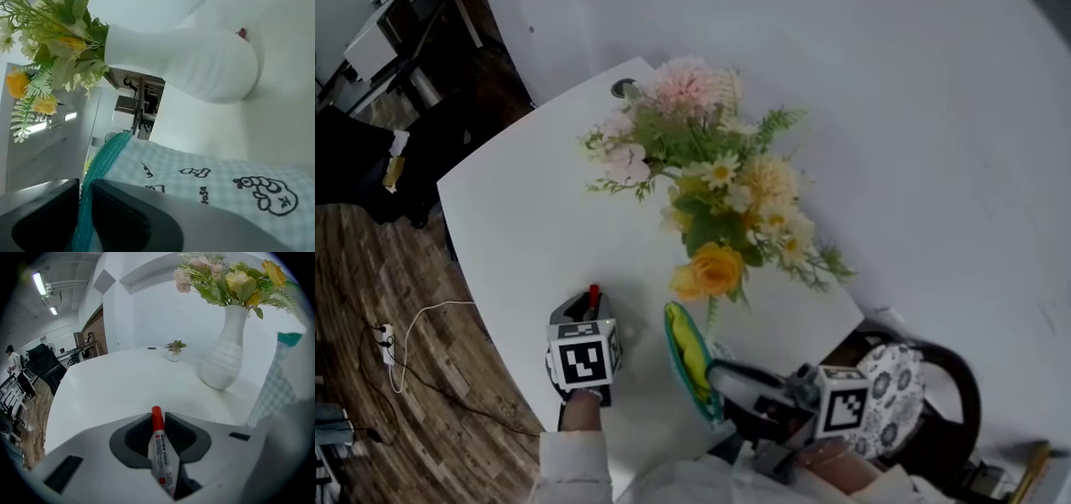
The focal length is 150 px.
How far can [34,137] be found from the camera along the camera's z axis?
307.6 centimetres

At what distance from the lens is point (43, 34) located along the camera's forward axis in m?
0.107

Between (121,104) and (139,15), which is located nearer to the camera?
(139,15)

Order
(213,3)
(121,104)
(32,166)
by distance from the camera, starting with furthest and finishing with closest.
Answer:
(32,166)
(121,104)
(213,3)

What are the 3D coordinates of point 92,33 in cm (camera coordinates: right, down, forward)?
(-6.9, -11.1, 15.1)

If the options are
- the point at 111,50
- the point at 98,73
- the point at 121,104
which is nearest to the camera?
the point at 111,50

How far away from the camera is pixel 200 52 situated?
0.177 m

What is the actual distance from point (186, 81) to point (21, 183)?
464.7 centimetres

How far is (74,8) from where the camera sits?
0.364 ft

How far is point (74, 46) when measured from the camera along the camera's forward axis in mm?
138

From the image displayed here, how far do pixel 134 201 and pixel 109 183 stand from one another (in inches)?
1.01

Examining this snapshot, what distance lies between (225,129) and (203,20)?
307 mm

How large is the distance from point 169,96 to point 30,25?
1.874 feet

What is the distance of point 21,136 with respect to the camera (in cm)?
10.7

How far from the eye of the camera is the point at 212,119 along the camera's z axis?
1.016 feet

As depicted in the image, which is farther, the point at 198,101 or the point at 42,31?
the point at 198,101

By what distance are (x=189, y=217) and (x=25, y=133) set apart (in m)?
0.145

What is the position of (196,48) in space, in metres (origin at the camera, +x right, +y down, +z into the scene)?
(0.050, -0.087, 0.177)

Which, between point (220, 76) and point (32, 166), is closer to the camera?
point (220, 76)

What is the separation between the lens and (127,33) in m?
0.169

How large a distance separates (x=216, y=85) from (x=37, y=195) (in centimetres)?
21.2

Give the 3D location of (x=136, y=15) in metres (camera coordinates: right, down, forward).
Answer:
(-0.067, -0.577, 0.697)

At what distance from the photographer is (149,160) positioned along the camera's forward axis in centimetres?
14.2
